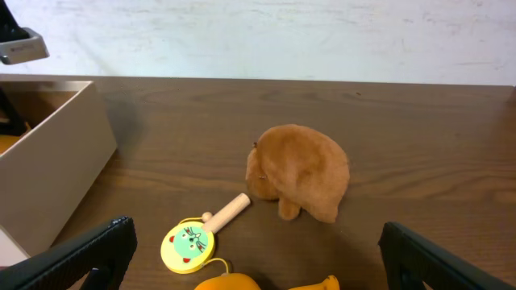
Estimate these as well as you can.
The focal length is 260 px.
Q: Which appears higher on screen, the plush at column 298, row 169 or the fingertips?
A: the plush at column 298, row 169
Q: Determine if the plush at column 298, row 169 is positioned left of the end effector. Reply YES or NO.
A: NO
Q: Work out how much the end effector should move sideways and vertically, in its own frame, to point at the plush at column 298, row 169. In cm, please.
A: right 4 centimetres, down 5 centimetres
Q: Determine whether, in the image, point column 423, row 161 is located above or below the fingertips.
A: above
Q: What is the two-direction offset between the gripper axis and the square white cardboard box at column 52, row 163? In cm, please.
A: left 20 centimetres, down 5 centimetres
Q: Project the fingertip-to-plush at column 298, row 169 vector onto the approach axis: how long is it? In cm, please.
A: roughly 14 centimetres
